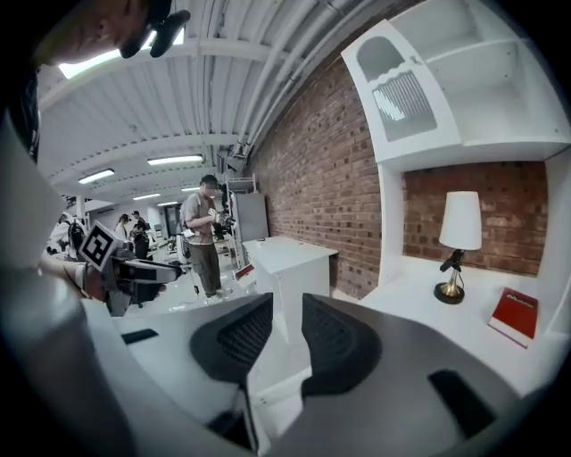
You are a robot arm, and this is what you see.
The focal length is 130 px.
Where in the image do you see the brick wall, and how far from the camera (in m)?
column 312, row 170, 1.20 m
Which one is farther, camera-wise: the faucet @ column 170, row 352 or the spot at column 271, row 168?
I'd need a view that shows the faucet, and this one doesn't.
